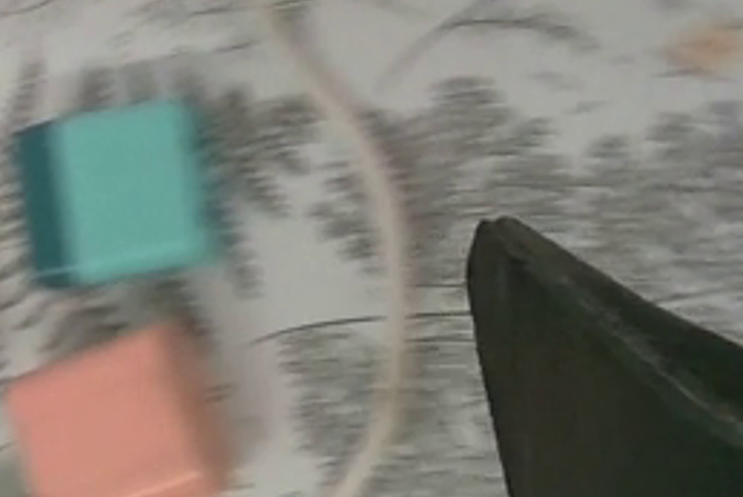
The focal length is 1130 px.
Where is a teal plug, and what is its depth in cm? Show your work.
Position in the image: (119, 193)
Opposite edges: (21, 211), (210, 177)
Size in the image = √((210 - 21)² + (211 - 177)²) = 192 px
Real size ≈ 4.7 cm
Distance = focal length · real size / size in the image = 1130 · 4.7 / 192 = 27.7 cm
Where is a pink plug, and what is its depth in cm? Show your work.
Position in the image: (119, 440)
Opposite edges: (25, 467), (211, 401)
Size in the image = √((211 - 25)² + (467 - 401)²) = 197 px
Real size ≈ 4.6 cm
Distance = focal length · real size / size in the image = 1130 · 4.6 / 197 = 26.4 cm
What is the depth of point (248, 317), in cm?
28.4
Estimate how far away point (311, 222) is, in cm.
28.4
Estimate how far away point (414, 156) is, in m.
0.280
